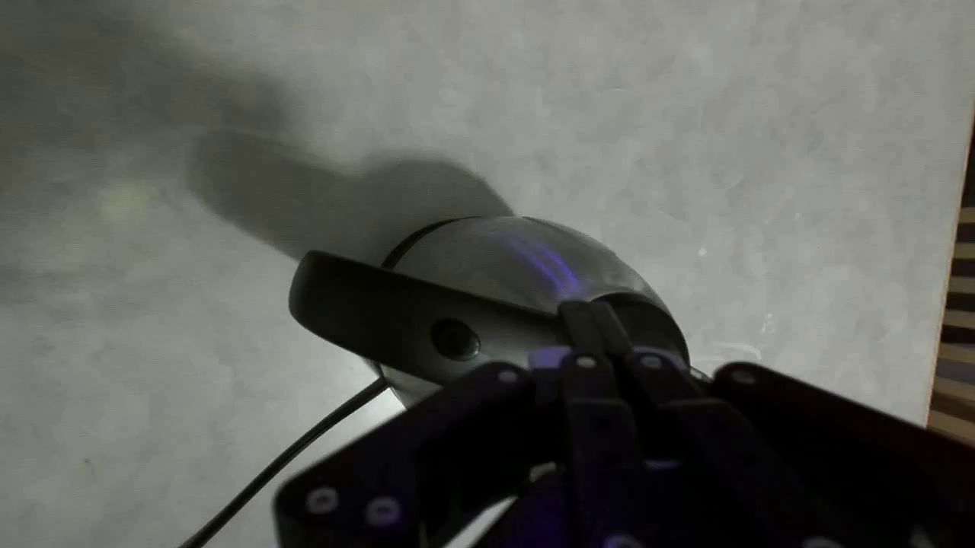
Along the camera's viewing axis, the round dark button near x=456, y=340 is 21 cm out.
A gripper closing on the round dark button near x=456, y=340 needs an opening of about 2 cm.
